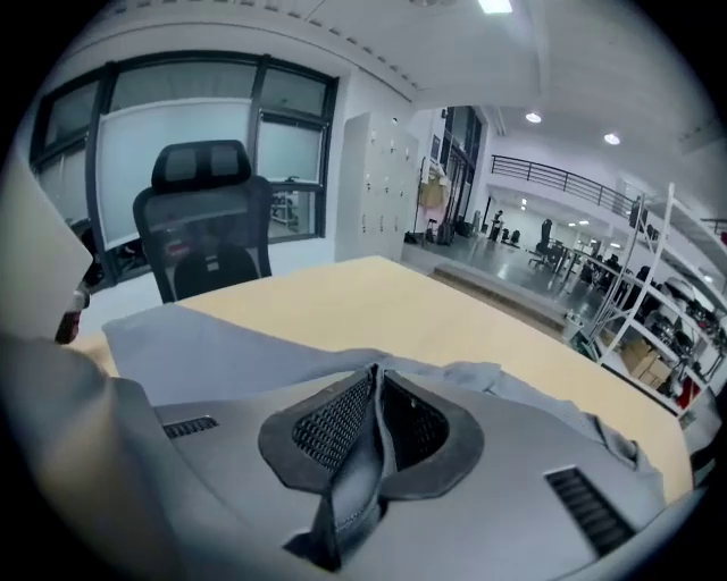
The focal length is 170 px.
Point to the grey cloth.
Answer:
(216, 354)

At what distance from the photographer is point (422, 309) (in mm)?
314

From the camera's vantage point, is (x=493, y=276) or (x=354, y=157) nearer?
(x=354, y=157)

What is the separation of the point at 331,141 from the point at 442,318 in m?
2.39

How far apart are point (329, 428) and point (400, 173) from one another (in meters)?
2.26

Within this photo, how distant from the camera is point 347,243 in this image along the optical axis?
6.356 feet

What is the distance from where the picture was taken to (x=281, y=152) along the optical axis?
4.839 feet

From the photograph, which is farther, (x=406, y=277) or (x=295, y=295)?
(x=406, y=277)

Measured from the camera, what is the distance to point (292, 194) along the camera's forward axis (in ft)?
6.05

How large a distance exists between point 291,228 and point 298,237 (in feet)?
0.50

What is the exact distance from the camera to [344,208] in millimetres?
1807

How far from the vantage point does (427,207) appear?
297.9 centimetres

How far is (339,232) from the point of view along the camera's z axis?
6.549ft

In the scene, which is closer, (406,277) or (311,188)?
(406,277)

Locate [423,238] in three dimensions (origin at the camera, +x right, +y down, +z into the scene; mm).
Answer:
(984, -1010, 3223)

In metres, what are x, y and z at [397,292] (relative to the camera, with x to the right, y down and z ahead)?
(0.051, 0.005, 0.362)

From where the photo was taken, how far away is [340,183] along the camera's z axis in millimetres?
1756

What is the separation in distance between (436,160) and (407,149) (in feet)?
5.38
